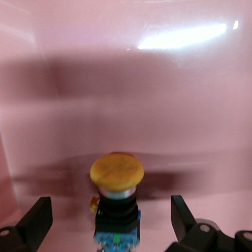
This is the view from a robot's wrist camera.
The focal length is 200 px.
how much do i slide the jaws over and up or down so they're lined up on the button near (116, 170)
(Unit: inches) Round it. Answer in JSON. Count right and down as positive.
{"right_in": 0, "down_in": -1}
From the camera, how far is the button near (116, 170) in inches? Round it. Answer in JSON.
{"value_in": 6}
